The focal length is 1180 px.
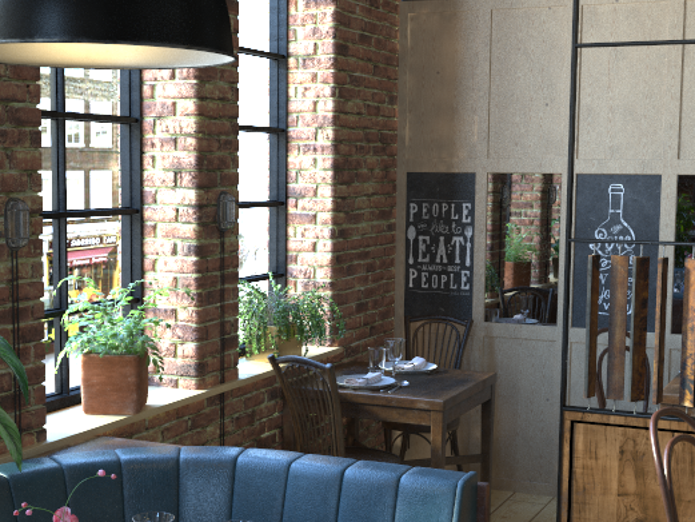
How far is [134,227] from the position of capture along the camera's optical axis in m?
4.50

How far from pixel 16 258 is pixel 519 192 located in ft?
10.3

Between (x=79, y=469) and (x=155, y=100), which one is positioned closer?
(x=79, y=469)

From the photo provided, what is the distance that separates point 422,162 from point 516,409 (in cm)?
137

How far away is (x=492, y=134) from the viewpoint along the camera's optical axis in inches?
236

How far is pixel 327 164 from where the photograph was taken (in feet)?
18.1

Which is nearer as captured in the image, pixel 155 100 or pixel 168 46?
pixel 168 46

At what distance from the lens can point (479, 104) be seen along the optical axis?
601cm

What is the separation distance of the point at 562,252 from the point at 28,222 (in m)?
3.18

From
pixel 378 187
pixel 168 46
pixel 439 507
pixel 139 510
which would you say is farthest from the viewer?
pixel 378 187

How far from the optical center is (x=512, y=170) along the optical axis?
5960mm

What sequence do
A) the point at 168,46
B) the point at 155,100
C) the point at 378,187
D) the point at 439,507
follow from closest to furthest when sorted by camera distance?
1. the point at 168,46
2. the point at 439,507
3. the point at 155,100
4. the point at 378,187

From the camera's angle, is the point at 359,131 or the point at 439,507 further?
the point at 359,131

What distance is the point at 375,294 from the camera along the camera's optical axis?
6019 millimetres

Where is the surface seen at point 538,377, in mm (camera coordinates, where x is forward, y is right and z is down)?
(5986, 974, 593)

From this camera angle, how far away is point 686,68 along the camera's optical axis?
5597 mm

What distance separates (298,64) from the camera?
5.54 metres

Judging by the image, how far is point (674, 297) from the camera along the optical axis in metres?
5.68

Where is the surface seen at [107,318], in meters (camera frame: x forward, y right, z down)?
(4.00, -0.82, 0.20)

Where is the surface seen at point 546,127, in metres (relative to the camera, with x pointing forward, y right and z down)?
(5.89, 0.99, -0.66)

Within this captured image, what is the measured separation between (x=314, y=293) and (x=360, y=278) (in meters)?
0.34

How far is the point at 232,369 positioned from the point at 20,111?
5.22 feet

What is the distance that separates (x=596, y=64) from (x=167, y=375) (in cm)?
267
